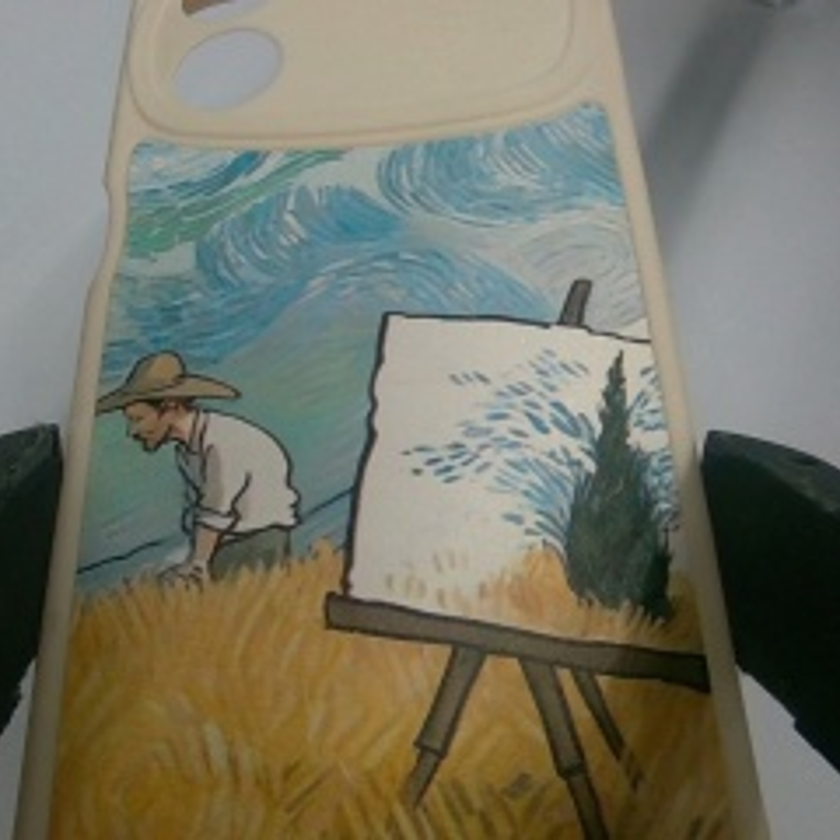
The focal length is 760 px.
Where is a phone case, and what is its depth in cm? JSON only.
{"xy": [386, 635], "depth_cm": 7.8}
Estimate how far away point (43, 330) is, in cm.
21.8
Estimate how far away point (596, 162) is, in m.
0.098
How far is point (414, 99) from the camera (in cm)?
10.6
